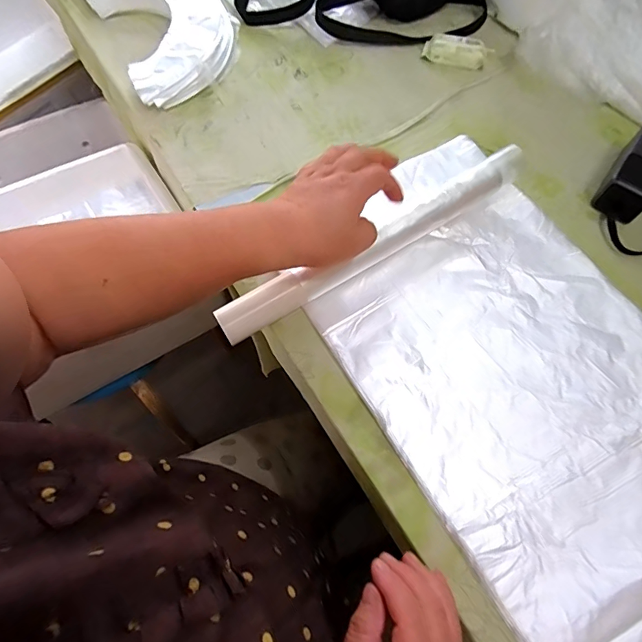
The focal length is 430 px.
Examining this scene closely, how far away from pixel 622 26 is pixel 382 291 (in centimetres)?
53.1

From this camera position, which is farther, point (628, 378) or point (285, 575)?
point (628, 378)

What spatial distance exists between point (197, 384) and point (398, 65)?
785 millimetres

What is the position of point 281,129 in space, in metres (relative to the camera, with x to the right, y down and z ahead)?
(-0.054, -0.262, 0.596)

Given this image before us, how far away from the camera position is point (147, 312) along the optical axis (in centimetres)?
33.7

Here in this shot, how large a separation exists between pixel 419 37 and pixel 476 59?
0.104 metres

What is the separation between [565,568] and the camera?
0.363 meters

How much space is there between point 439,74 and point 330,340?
18.09 inches

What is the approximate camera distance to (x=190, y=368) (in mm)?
1043

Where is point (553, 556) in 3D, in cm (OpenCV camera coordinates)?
(19.9, 20.2, 36.8)

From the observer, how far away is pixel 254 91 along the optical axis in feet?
2.078

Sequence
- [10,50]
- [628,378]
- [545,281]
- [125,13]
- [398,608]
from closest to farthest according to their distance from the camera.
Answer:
[398,608]
[628,378]
[545,281]
[125,13]
[10,50]

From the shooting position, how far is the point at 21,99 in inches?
48.01

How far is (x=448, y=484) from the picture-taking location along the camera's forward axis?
395 millimetres

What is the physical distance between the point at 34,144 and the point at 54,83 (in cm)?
20.5

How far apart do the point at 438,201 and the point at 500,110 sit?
23.1 cm

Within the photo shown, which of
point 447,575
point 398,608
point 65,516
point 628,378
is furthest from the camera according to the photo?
point 628,378

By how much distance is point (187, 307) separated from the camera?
35.7cm

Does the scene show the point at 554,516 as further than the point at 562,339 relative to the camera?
No

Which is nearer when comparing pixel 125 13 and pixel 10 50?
pixel 125 13

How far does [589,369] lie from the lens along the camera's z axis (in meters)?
0.441

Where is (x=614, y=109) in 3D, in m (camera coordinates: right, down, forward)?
(0.409, -0.295, 0.600)

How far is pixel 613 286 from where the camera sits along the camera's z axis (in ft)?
1.575
